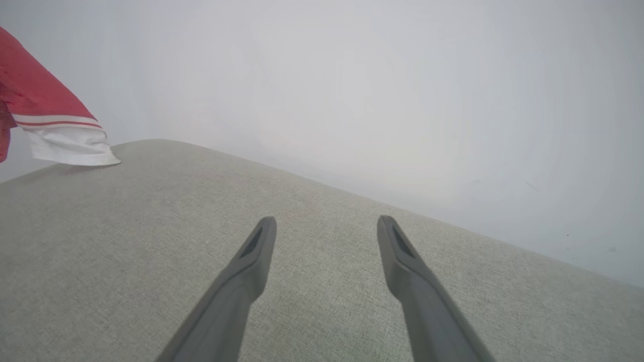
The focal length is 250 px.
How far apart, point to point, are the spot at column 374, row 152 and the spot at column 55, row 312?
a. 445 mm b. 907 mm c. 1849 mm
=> a
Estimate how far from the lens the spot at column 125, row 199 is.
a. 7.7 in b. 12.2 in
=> b
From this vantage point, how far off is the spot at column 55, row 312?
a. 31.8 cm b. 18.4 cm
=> b
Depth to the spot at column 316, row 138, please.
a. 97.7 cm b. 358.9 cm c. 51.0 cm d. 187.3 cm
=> c
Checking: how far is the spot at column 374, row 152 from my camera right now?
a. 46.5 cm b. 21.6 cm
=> a
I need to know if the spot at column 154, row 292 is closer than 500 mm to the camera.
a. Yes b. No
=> a
